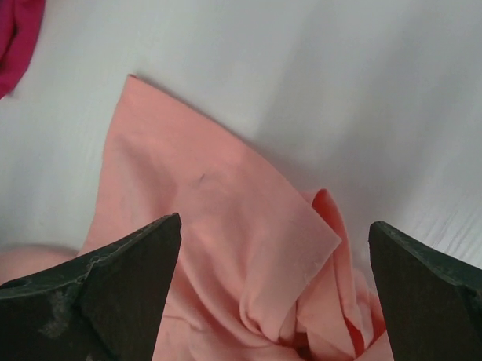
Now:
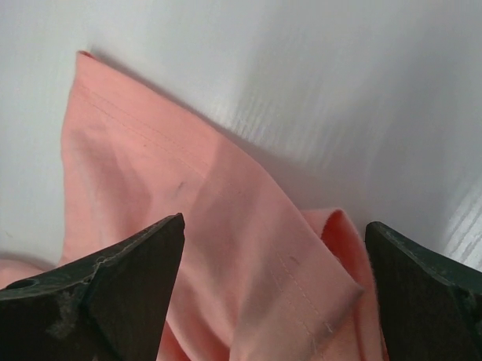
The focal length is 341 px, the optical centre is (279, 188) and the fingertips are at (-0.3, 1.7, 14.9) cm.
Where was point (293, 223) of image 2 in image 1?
[293, 200]
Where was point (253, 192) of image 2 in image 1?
[261, 181]
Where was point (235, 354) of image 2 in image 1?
[244, 299]
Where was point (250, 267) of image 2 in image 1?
[256, 233]
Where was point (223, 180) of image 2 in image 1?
[237, 173]
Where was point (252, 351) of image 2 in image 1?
[257, 294]
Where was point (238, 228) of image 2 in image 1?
[247, 206]
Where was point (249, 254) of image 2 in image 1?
[256, 223]
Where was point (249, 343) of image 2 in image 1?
[255, 288]
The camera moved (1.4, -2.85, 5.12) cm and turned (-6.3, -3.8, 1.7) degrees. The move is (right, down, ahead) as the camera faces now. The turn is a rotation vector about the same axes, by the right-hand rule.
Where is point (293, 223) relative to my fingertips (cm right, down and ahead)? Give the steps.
In image 1: (293, 200)
Lens distortion: small
Without the rotation = (293, 200) rotated by (6.3, 3.8, -1.7) degrees = (316, 162)
Shift in y = 162 - 223 = -61 px
Pixels from centre = 162 - 188 = -26 px
Depth = (focal length * move down - pixels from centre * move ahead) / shift = (341 * (-2.85) - (-26) * 5.12) / (-61) = (-971.85 - (-133.12)) / (-61) = -838.73 / (-61) = 13.7 cm
Right of the camera = (x - centre x) * depth / focal length = (293 - 279) * 13.7 / 341 = 0.6 cm
Down from the camera = (y - centre y) * depth / focal length = (223 - 188) * 13.7 / 341 = 1.4 cm
Offset = (right, down, depth) - fingertips = (0.6, 1.4, 13.7) - (-0.3, 1.7, 14.9) = (0.9, -0.3, -1.2) cm
Is that point where the fingertips would close? maybe
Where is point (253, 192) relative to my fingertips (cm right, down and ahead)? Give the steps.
In image 1: (261, 181)
Lens distortion: small
Without the rotation = (261, 181) rotated by (6.3, 3.8, -1.7) degrees = (283, 143)
Shift in y = 143 - 192 = -49 px
Pixels from centre = 143 - 188 = -45 px
Depth = (focal length * move down - pixels from centre * move ahead) / shift = (341 * (-2.85) - (-45) * 5.12) / (-49) = (-971.85 - (-230.4)) / (-49) = -741.45 / (-49) = 15.1 cm
Right of the camera = (x - centre x) * depth / focal length = (253 - 279) * 15.1 / 341 = -1.2 cm
Down from the camera = (y - centre y) * depth / focal length = (192 - 188) * 15.1 / 341 = 0.2 cm
Offset = (right, down, depth) - fingertips = (-1.2, 0.2, 15.1) - (-0.3, 1.7, 14.9) = (-0.9, -1.5, 0.2) cm
Is that point where the fingertips would close? maybe
